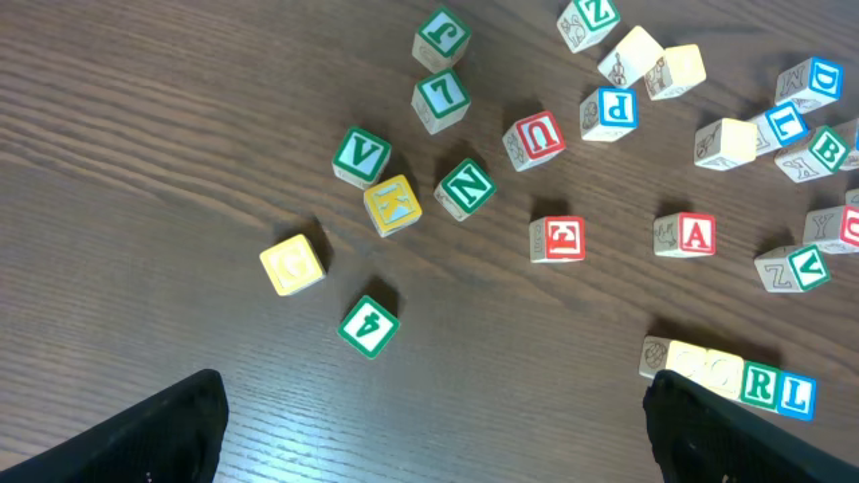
### To reach the blue block located at (797, 396), how far do I go left or right, up or down, forward or back, in cm? A rough figure will do. Leave out the unit. Positive means right and up and forward.
(+27, -17, +16)

### Does the yellow-edged block located at (290, 260) lie left or right of the jaws?
left

### 25 centimeters forward along the gripper axis — would that still leave it short of the yellow-edged block located at (290, 260)?
no

